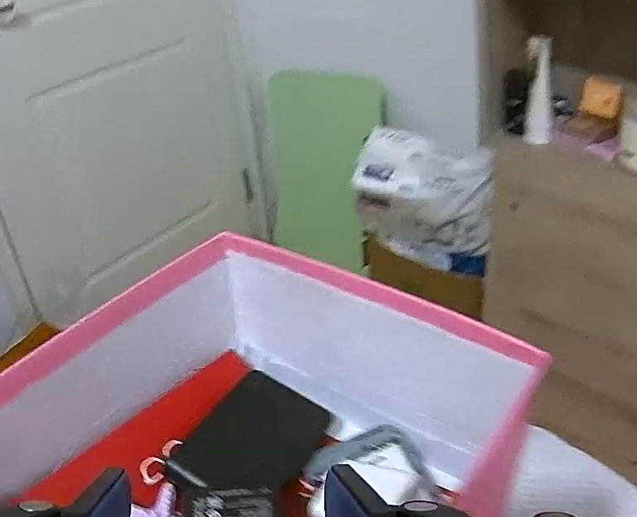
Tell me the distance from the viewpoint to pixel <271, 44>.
1.681 meters
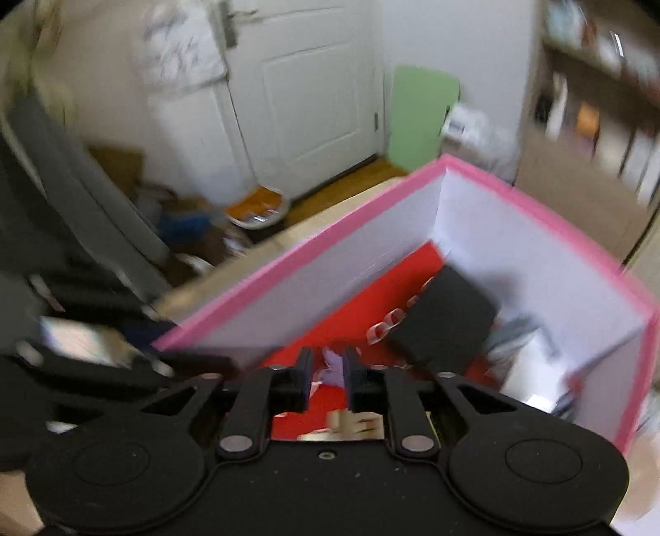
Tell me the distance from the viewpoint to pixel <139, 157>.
0.811 meters
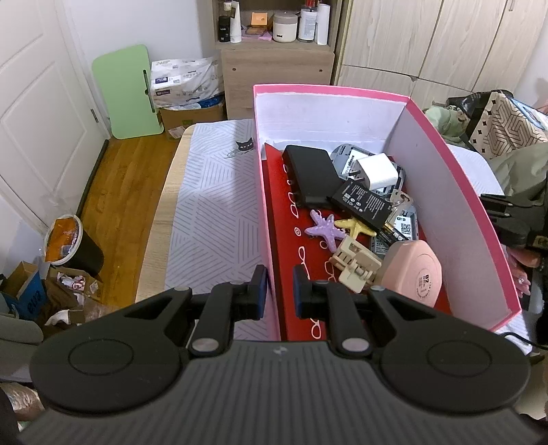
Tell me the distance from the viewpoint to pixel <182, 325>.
0.075 meters
